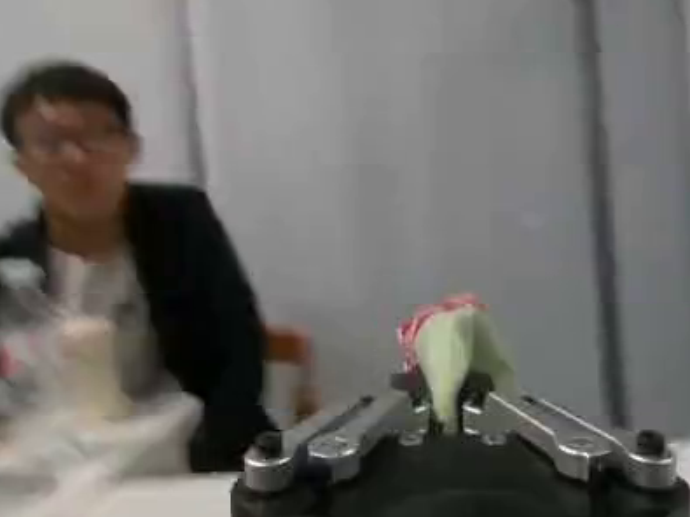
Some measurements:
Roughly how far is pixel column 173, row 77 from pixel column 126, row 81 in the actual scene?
about 16cm
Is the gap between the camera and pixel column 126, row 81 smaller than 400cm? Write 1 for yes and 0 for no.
1
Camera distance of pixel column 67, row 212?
about 83cm
